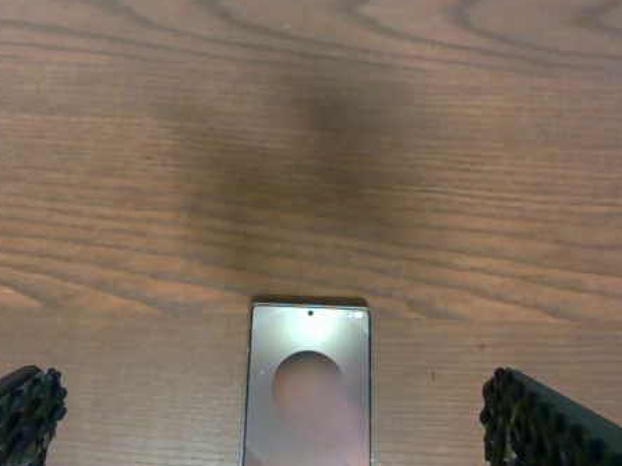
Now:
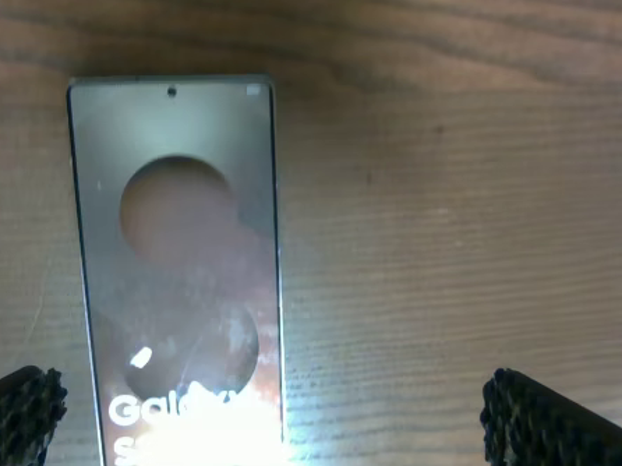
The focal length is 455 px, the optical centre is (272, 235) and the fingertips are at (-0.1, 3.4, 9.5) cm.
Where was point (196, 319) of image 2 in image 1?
[312, 465]
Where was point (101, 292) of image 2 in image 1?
[253, 437]
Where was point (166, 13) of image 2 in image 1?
[309, 267]
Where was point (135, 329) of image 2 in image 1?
out of view
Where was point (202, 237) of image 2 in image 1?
[321, 406]
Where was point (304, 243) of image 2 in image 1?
[388, 418]
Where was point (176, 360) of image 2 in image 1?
out of view
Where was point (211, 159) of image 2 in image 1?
[330, 355]
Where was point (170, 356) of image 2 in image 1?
out of view
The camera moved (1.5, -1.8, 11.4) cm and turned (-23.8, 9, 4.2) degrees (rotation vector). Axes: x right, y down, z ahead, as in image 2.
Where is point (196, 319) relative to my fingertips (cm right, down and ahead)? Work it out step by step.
Match in image 1: (312, 465)
Lens distortion: small
Without the rotation = (312, 465) rotated by (23.8, -9, -4.2) degrees = (247, 258)
Disparity in y = 258 - 319 = -61 px
Pixels from centre = 258 - 235 = 23 px
Depth = (focal length · move down - pixels from centre · move ahead) / disparity = (455 · (-1.8) - 23 · 11.4) / (-61) = (-819 - 262.2) / (-61) = -1081.2 / (-61) = 17.7 cm
Right of the camera = (x - centre x) · depth / focal length = (196 - 272) · 17.7 / 455 = -3.0 cm
Down from the camera = (y - centre y) · depth / focal length = (319 - 235) · 17.7 / 455 = 3.3 cm
From the fingertips = (right, down, depth) - fingertips = (-3.0, 3.3, 17.7) - (-0.1, 3.4, 9.5) = (-2.9, -0.1, 8.2) cm
Is that point where the fingertips would close? no
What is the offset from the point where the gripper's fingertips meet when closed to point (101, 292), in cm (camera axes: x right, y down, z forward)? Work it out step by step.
Match in image 1: (253, 437)
Lens distortion: small
Without the rotation = (253, 437) rotated by (23.8, -9, -4.2) degrees = (192, 241)
Disparity in x = 192 - 101 = 91 px
Pixels from centre = 192 - 272 = -80 px
Depth = (focal length · move right - pixels from centre · move ahead) / disparity = (455 · 1.5 - (-80) · 11.4) / 91 = (682.5 - (-912)) / 91 = 1594.5 / 91 = 17.5 cm
Right of the camera = (x - centre x) · depth / focal length = (101 - 272) · 17.5 / 455 = -6.6 cm
Down from the camera = (y - centre y) · depth / focal length = (292 - 235) · 17.5 / 455 = 2.2 cm
From the fingertips = (right, down, depth) - fingertips = (-6.6, 2.2, 17.5) - (-0.1, 3.4, 9.5) = (-6.5, -1.2, 8.0) cm
Is that point where the fingertips would close? no
